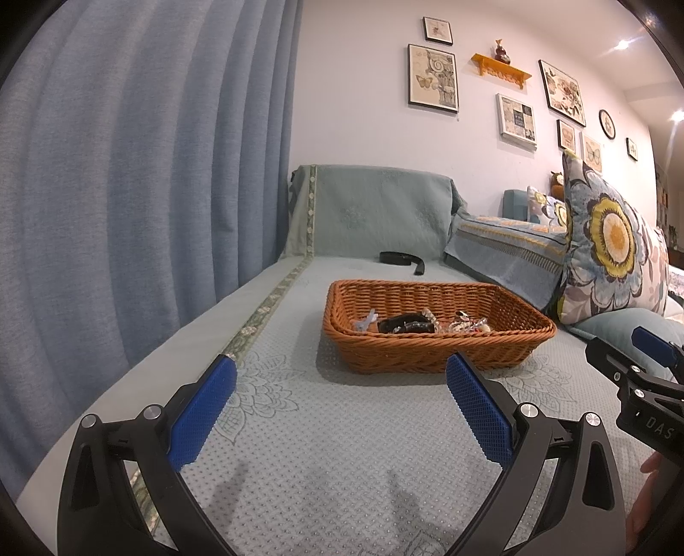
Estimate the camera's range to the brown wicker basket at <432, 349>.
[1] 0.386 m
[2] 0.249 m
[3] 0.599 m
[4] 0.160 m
2
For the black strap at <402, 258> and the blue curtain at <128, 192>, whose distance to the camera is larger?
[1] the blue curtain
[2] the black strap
2
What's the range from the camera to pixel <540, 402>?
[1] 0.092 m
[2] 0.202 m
2
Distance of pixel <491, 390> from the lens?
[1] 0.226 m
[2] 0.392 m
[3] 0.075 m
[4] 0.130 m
3
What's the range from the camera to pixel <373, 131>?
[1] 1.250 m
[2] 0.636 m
1
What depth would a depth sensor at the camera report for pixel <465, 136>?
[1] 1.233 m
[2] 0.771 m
1
